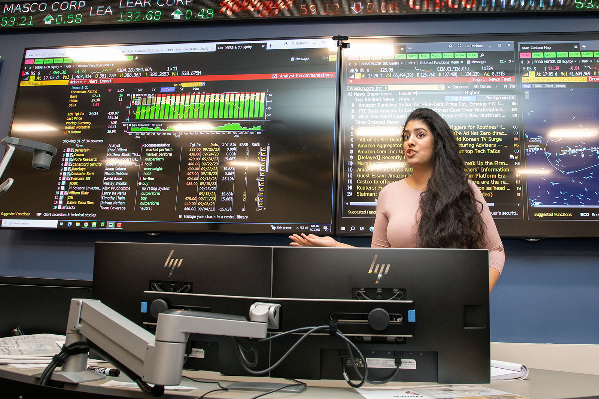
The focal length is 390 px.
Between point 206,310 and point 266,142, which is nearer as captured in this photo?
point 206,310

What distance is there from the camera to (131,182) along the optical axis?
7.45ft

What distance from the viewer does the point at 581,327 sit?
77.5 inches

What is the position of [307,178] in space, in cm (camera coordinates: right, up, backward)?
(4, 12, -215)

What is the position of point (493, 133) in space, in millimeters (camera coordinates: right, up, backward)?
(1037, 353, -2084)

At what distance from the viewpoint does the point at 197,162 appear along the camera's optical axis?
2250 mm

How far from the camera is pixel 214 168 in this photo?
2230mm

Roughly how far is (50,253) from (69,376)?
186 cm

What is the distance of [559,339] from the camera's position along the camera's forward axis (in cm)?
197

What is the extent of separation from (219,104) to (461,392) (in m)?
1.96

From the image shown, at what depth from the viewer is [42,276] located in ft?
7.75

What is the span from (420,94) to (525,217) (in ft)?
2.81

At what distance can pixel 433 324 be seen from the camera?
2.73 feet

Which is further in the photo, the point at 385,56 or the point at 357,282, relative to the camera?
the point at 385,56

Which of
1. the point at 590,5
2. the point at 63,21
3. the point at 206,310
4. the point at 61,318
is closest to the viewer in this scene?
the point at 206,310

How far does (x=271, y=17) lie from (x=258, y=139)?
33.3 inches

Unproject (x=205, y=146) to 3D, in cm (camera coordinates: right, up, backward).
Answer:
(-55, 31, -226)

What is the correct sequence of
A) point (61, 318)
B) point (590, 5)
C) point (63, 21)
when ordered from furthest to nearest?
point (63, 21) > point (590, 5) > point (61, 318)

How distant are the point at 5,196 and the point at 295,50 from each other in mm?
1946

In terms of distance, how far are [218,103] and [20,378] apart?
5.75 ft

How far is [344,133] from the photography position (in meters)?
2.19

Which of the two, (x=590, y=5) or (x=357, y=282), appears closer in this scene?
(x=357, y=282)

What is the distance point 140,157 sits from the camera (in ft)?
7.52
